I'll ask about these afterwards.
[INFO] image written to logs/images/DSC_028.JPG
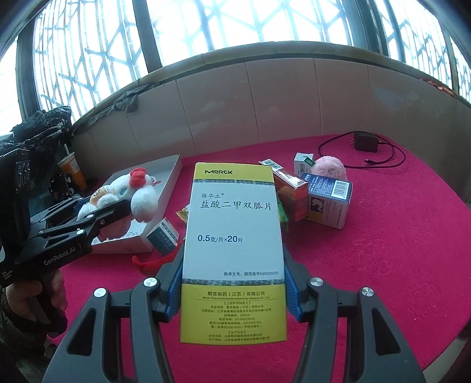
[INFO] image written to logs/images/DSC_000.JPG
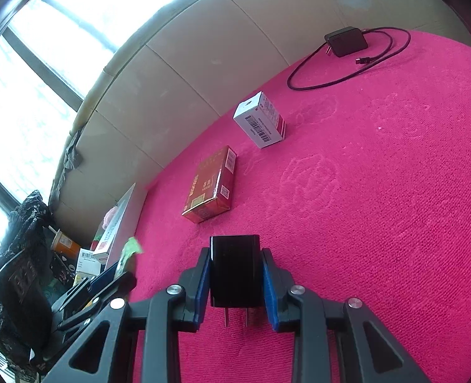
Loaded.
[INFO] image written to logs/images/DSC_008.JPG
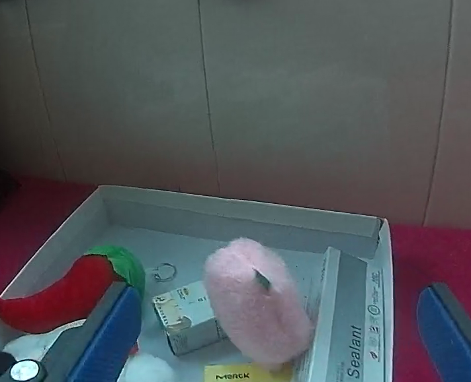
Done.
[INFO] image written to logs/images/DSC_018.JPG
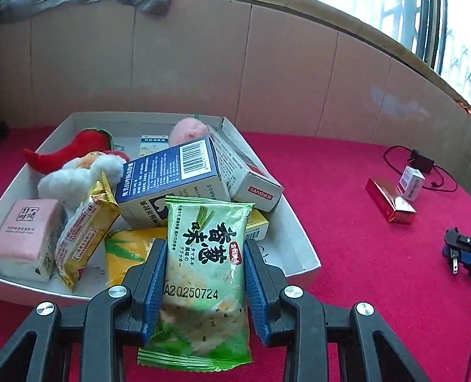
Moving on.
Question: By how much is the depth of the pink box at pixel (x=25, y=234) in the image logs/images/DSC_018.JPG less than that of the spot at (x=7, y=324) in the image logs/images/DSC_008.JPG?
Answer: 12.2 cm.

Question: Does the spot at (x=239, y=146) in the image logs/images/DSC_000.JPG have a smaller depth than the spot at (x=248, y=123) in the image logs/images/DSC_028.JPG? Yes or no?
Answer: Yes.

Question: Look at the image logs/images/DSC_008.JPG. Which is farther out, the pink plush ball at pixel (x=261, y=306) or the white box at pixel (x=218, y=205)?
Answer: The white box.

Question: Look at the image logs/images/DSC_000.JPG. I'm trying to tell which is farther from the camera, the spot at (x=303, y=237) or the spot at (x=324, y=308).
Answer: The spot at (x=303, y=237).

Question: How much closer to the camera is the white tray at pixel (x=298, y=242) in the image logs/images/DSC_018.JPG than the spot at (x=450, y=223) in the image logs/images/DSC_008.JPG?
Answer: 14.7 cm.

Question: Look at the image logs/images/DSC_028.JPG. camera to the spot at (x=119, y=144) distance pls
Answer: About 54.1 cm.

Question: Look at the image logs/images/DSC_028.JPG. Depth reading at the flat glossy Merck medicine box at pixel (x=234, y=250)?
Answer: About 9.7 cm.

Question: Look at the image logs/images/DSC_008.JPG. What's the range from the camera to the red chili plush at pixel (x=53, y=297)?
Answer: About 25.4 cm.

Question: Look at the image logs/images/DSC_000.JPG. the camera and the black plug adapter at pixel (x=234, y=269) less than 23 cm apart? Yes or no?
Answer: Yes.

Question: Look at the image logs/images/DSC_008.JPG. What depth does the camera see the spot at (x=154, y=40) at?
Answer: About 33.3 cm.

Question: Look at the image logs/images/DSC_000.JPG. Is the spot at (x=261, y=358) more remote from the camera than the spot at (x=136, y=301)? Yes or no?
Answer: No.

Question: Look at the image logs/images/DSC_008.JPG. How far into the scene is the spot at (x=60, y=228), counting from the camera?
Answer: About 31.5 cm.

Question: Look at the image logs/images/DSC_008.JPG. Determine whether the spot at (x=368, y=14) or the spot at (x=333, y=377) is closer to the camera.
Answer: The spot at (x=333, y=377).

